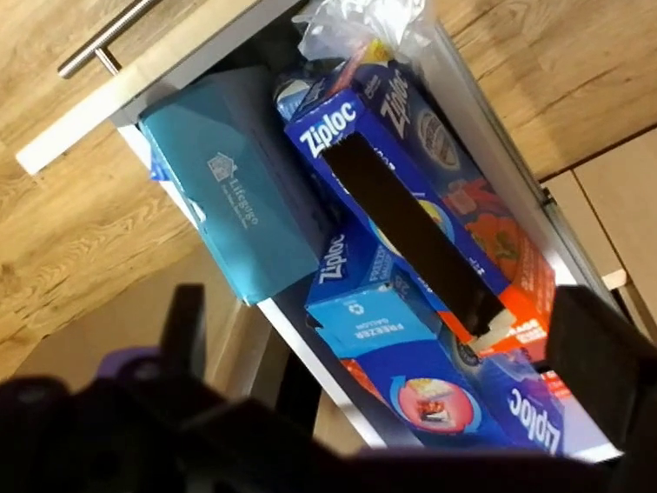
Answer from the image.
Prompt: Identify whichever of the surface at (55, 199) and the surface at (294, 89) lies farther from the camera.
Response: surface at (55, 199)

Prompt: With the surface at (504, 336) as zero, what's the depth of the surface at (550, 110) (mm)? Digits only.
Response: 646

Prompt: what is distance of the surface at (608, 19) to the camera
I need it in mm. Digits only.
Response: 1058

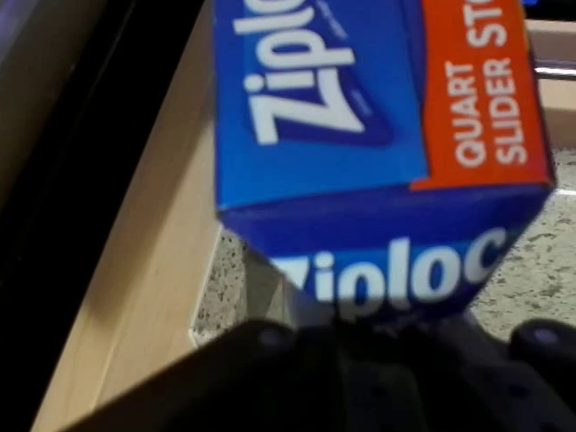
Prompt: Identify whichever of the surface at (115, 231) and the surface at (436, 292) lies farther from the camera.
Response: surface at (115, 231)

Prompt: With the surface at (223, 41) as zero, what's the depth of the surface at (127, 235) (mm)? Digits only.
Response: 151

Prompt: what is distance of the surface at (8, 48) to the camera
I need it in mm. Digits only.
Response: 233

